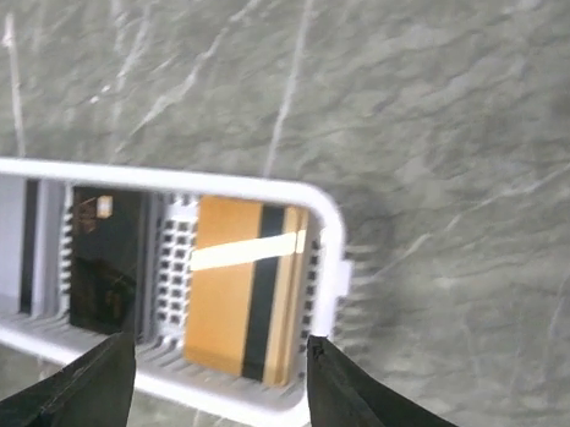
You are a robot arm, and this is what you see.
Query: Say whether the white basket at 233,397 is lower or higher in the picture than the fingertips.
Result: Lower
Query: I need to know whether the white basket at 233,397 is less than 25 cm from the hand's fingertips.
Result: Yes
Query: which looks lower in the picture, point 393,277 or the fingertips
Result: The fingertips
